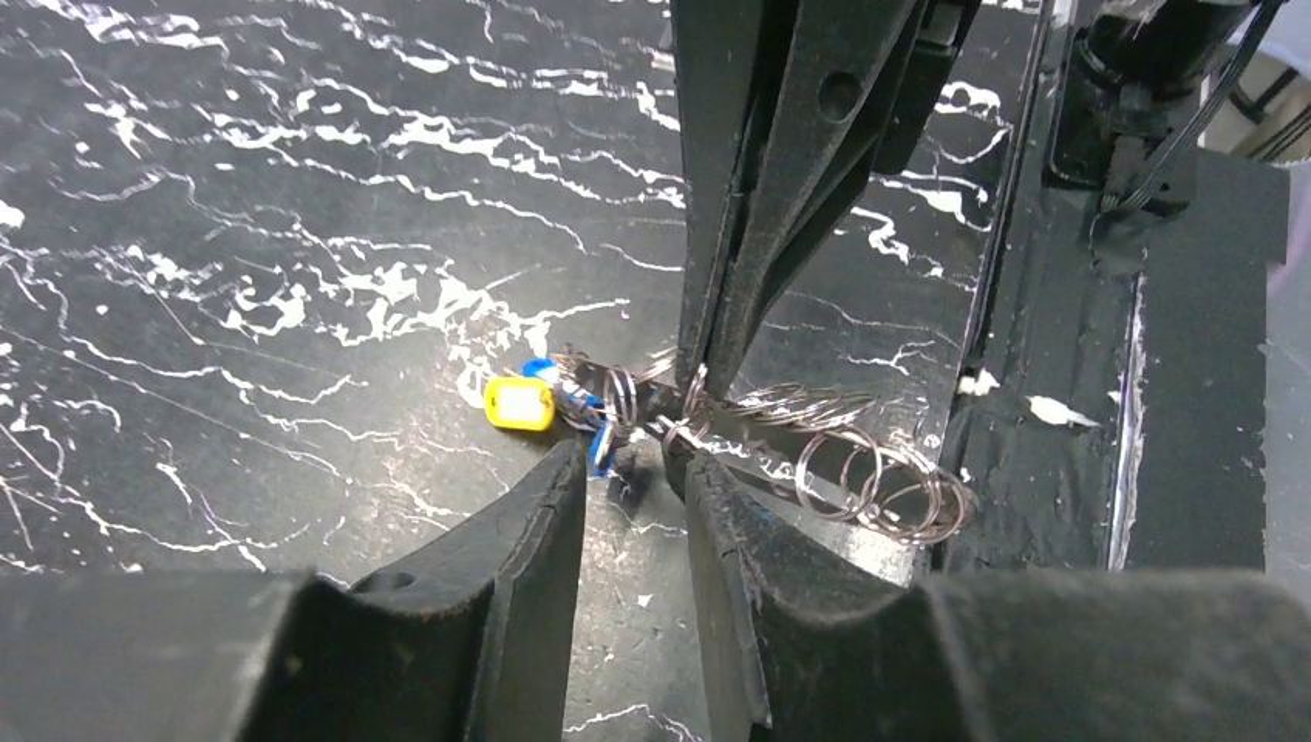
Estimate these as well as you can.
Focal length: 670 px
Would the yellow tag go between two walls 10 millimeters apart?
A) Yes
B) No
B) No
